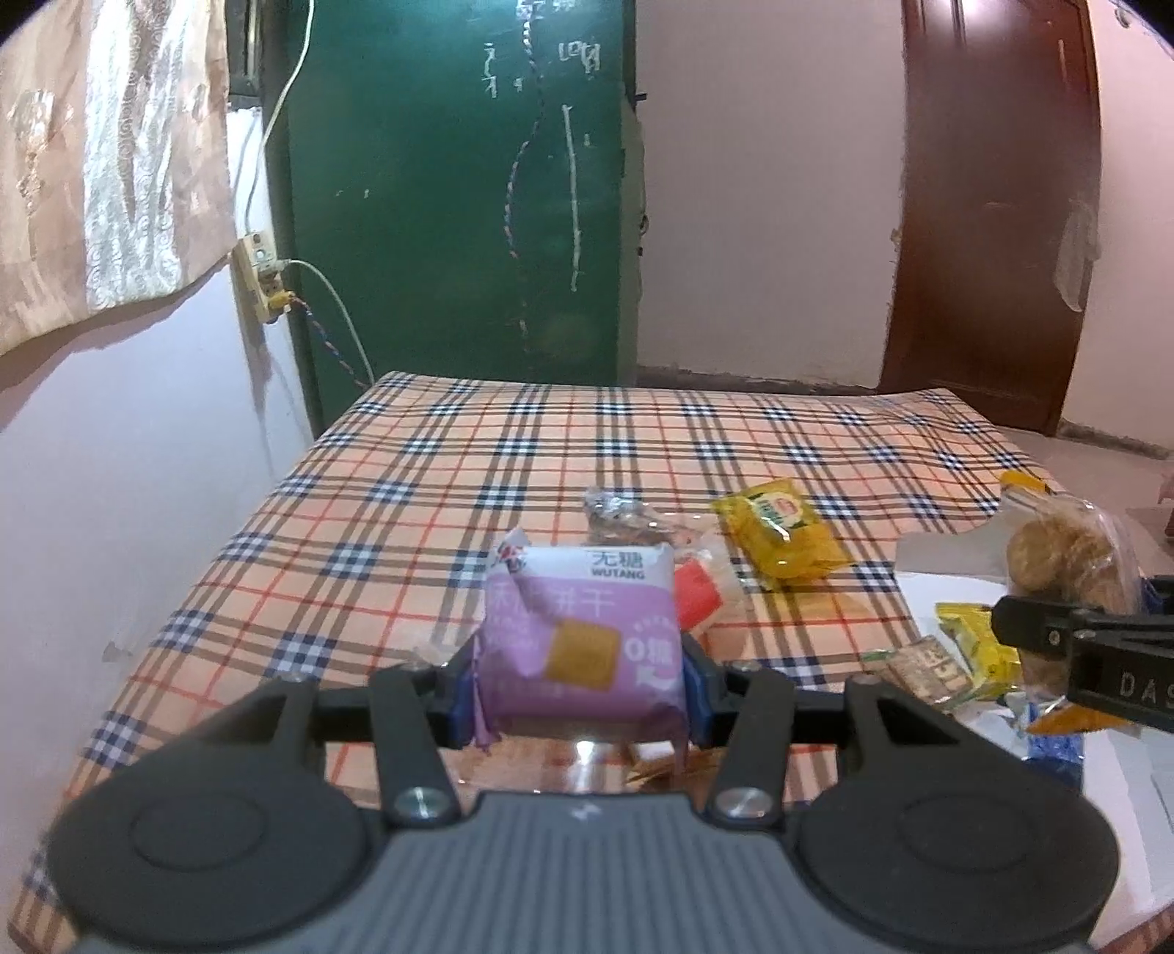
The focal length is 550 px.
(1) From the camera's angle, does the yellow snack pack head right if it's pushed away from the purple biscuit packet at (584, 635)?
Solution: yes
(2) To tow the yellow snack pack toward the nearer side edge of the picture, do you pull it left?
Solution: no
